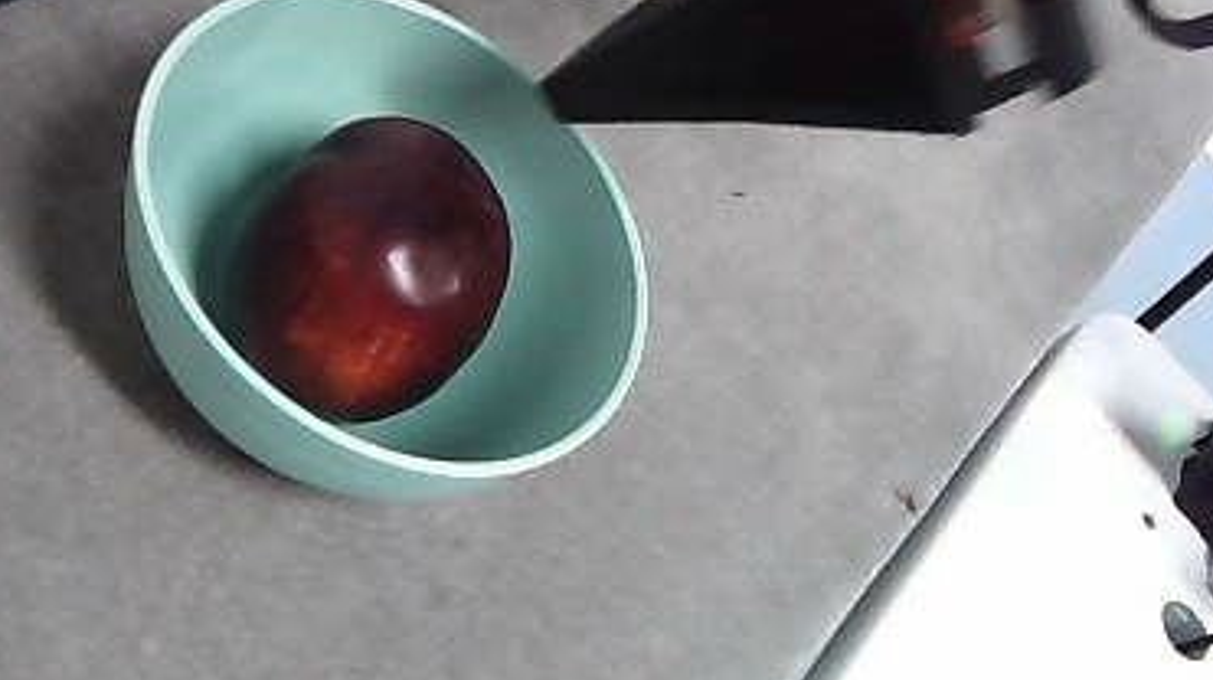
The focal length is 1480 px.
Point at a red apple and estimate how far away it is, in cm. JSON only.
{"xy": [374, 263], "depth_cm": 31.1}
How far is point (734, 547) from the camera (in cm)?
39.8
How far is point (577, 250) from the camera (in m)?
0.356
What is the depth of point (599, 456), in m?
0.389
